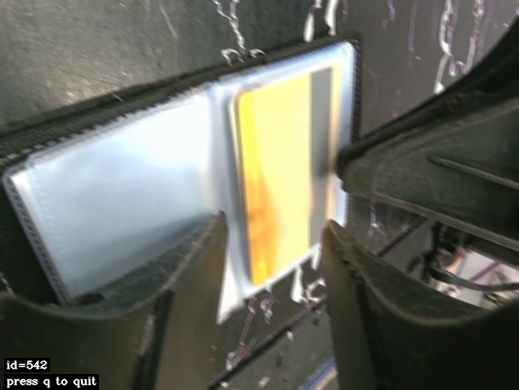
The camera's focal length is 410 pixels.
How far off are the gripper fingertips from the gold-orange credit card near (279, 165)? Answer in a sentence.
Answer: It's 1.1 inches.
